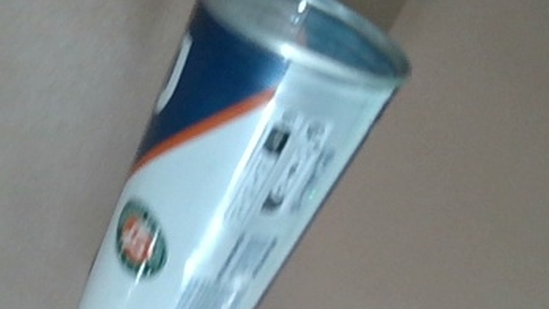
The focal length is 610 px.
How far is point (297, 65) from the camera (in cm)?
17.6
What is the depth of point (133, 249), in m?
0.230
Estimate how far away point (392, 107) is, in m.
0.260
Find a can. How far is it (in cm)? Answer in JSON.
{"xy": [283, 79], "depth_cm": 17.8}
